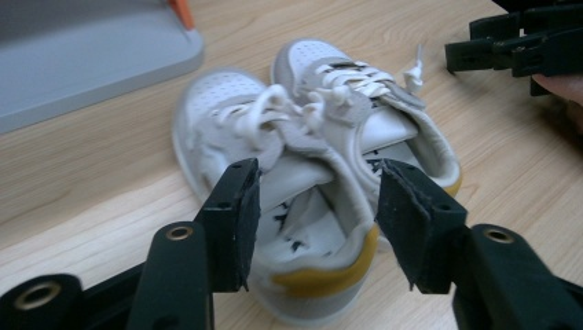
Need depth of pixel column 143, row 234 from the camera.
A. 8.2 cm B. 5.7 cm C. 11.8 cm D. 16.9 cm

D

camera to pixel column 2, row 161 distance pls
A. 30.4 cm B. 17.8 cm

B

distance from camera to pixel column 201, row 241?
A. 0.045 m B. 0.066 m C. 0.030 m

B

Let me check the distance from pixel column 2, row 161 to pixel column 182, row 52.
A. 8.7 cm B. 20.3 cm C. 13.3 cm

C

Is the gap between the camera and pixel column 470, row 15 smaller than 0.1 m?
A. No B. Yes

A

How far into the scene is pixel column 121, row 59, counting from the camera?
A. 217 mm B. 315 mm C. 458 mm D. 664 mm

A

